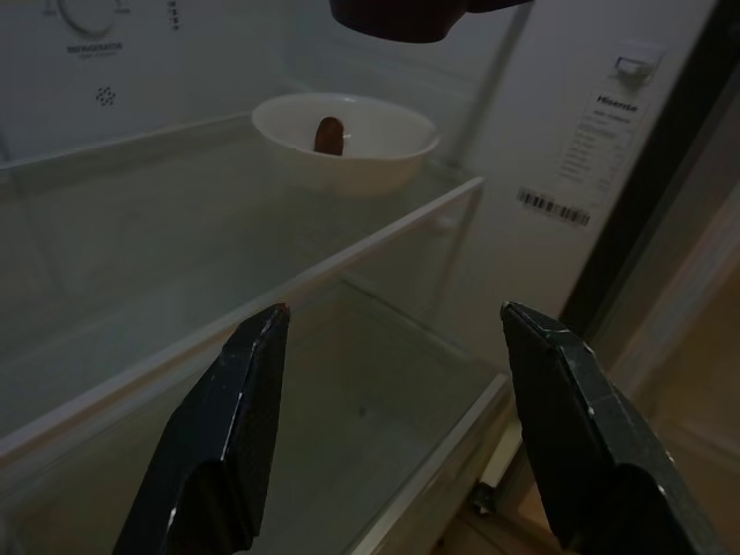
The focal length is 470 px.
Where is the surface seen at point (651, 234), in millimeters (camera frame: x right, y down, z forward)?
(225, -32, 378)

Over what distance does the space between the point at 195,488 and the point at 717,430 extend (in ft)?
1.707

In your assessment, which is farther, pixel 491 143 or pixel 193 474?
pixel 491 143

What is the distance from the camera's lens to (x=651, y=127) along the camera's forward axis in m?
0.346

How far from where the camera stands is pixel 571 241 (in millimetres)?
417

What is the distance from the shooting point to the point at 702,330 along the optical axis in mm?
395

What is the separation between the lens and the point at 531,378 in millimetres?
90

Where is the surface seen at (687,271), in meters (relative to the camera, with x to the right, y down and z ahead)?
(0.247, -0.002, 0.367)

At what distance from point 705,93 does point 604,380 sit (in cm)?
34.0

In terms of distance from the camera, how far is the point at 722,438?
0.436 meters

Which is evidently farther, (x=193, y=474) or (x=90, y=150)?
(x=90, y=150)

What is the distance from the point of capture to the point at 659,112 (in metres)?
0.339

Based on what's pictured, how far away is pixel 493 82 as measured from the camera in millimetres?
395

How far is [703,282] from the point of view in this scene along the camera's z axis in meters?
0.363

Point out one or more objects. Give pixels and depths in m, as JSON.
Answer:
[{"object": "sausage", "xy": [328, 134], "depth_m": 0.395}]

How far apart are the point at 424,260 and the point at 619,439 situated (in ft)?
1.469

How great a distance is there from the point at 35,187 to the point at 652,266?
19.08 inches
